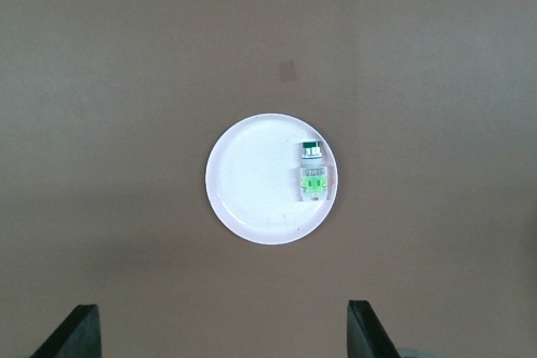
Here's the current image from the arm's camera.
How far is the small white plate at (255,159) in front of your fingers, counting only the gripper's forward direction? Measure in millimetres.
438 mm.
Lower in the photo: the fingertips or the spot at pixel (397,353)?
The spot at pixel (397,353).
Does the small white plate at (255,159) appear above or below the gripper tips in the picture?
Above.
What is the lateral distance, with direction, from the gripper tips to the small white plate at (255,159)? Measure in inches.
Right 0.5 in.
